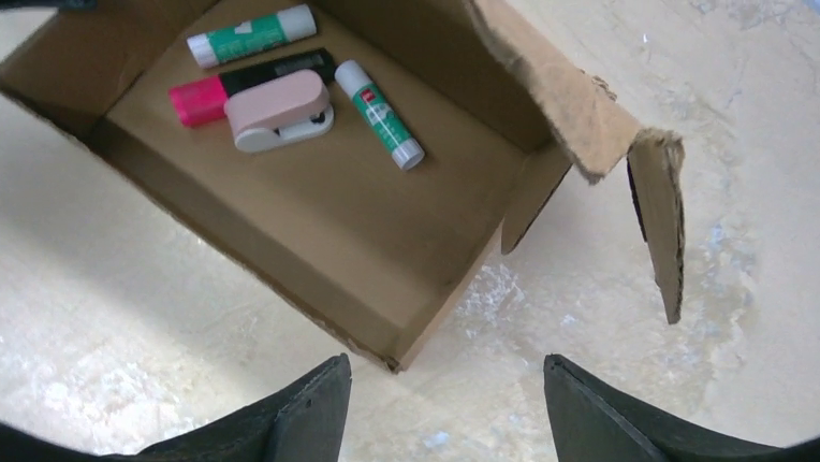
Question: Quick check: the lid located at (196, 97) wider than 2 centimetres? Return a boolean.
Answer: True

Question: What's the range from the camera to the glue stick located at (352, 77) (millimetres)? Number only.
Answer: 314

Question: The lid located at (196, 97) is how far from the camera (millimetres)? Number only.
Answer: 293

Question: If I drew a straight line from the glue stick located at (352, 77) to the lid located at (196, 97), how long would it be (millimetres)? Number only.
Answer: 99

